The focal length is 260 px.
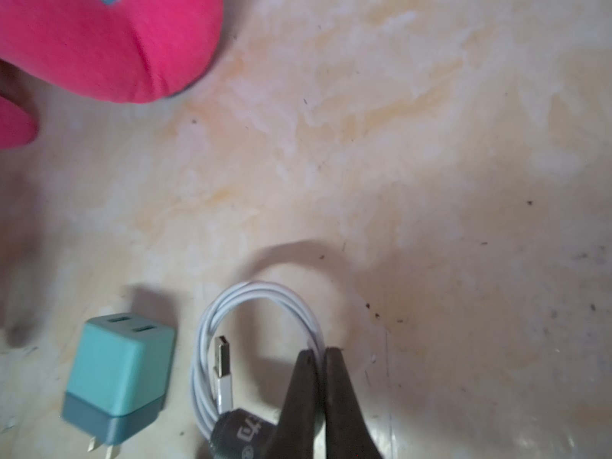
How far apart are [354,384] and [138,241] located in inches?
5.84

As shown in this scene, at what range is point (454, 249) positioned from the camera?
0.352 feet

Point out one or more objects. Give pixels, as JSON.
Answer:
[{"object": "coiled white cable", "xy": [262, 293]}, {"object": "held cable", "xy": [321, 342]}]

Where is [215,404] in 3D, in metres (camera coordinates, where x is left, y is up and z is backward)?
(0.038, -0.069, -0.112)

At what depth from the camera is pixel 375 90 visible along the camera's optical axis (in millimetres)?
126

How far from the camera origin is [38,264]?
19.6cm

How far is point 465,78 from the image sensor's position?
0.112 metres

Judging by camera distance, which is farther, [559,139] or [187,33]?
[187,33]

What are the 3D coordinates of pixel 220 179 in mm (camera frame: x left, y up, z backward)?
(49, 27, -151)

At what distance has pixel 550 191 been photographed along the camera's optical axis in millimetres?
98

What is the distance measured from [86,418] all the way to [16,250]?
15.4 cm

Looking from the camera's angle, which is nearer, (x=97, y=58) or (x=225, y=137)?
(x=97, y=58)

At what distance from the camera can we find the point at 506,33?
4.28 inches

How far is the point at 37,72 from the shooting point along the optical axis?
0.359ft

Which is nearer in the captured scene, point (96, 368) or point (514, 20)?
point (514, 20)

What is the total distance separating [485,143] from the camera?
10.7 centimetres

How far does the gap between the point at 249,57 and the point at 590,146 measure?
0.169 meters

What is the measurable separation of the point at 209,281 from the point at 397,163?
11.5 centimetres
